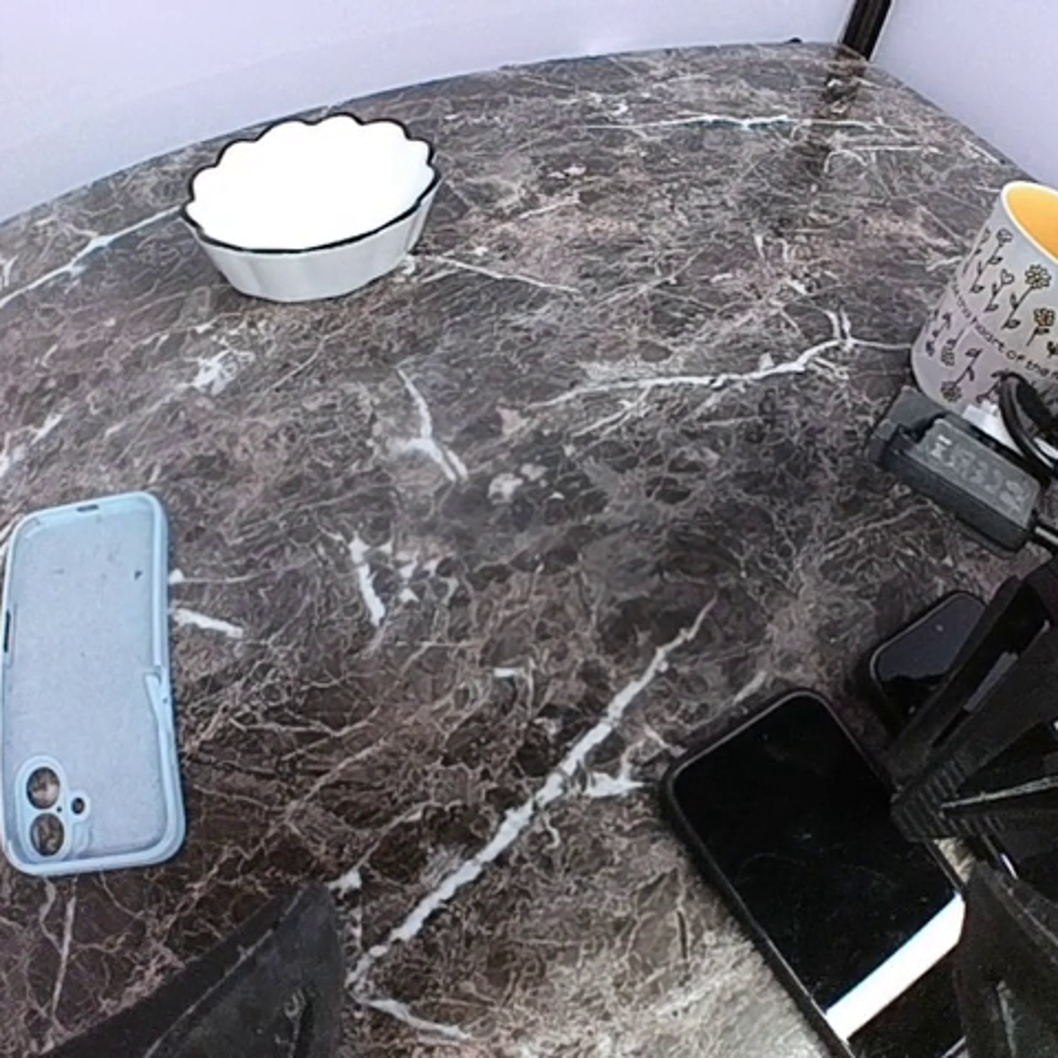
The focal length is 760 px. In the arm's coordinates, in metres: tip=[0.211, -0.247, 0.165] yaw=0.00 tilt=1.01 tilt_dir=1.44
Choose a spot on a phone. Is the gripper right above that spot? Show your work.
Phone: at (781, 810)
Where the gripper would land: (554, 956)
Offset right in the picture ~ 0.077 m
Offset up in the picture ~ 0.050 m
Picture right, in the arm's axes = (cos(yaw), sin(yaw)) = (cos(0.00), sin(0.00)) = (1.000, 0.000)
Picture up, in the arm's axes = (-sin(yaw), cos(yaw)) = (0.000, 1.000)
Move = offset right * picture right + offset up * picture up = 0.077 * (1.000, 0.000) + 0.050 * (0.000, 1.000) = (0.077, 0.050) m
Goal = tip + move = (0.211, -0.247) + (0.077, 0.050) = (0.288, -0.197) m
Distance to move = sqrt(0.077**2 + 0.050**2) = 0.092 m
Lined up (within 0.02 m)? 0.092 >= 0.02, so no
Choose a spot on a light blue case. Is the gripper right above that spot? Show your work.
Light blue case: at (82, 651)
Where the gripper would land: (554, 956)
Offset right in the picture ~ -0.190 m
Offset up in the picture ~ 0.088 m
Picture right, in the arm's axes = (cos(yaw), sin(yaw)) = (cos(0.00), sin(0.00)) = (1.000, 0.000)
Picture up, in the arm's axes = (-sin(yaw), cos(yaw)) = (0.000, 1.000)
Move = offset right * picture right + offset up * picture up = -0.190 * (1.000, 0.000) + 0.088 * (0.000, 1.000) = (-0.190, 0.088) m
Goal = tip + move = (0.211, -0.247) + (-0.190, 0.088) = (0.021, -0.159) m
Distance to move = sqrt((-0.190)**2 + 0.088**2) = 0.209 m
Lined up (within 0.02 m)? 0.209 >= 0.02, so no
